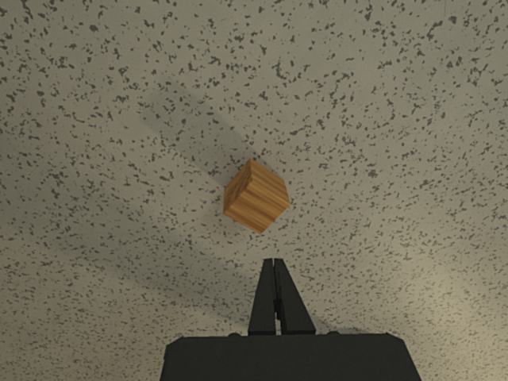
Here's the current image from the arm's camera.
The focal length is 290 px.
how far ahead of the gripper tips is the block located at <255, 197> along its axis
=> around 0.052m
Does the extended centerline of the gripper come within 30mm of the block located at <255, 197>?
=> yes
